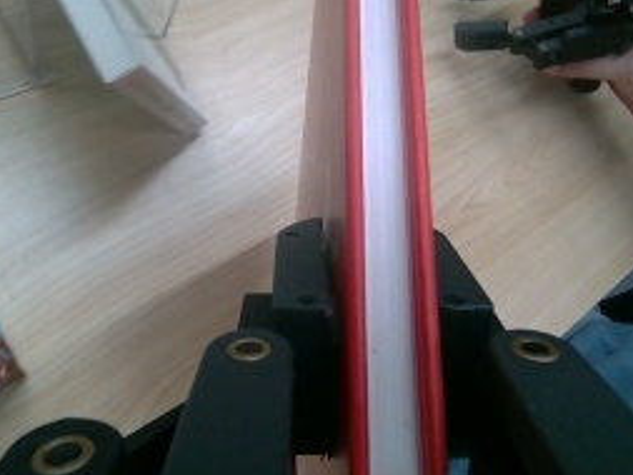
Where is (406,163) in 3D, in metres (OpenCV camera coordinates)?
(0.014, -0.012, 0.087)

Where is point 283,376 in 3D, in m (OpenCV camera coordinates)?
(-0.004, 0.018, 0.070)

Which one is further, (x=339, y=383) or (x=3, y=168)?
(x=3, y=168)

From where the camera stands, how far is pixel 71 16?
20.9cm

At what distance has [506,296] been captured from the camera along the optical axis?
16.38 inches

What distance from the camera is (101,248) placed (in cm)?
30.4

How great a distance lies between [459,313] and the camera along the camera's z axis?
0.265 ft

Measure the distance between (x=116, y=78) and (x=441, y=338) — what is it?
0.584 feet

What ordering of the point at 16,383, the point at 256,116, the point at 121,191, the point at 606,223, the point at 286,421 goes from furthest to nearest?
the point at 606,223
the point at 256,116
the point at 121,191
the point at 16,383
the point at 286,421

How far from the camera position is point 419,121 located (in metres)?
0.089

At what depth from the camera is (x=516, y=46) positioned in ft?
1.358

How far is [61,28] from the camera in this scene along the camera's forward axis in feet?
1.059

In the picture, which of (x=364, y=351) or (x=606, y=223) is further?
(x=606, y=223)

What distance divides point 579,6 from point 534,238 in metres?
0.174

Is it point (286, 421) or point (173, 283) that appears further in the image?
point (173, 283)

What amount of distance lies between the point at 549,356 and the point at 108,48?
0.643ft

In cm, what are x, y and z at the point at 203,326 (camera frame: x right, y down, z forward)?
(-6.7, 5.3, 31.9)

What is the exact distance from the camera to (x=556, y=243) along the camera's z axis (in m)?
0.449

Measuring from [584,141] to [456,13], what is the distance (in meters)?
0.160

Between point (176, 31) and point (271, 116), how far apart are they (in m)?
0.081

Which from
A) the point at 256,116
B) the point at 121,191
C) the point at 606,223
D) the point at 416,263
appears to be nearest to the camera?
the point at 416,263

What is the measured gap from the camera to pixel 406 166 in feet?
0.284

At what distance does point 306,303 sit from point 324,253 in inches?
0.78
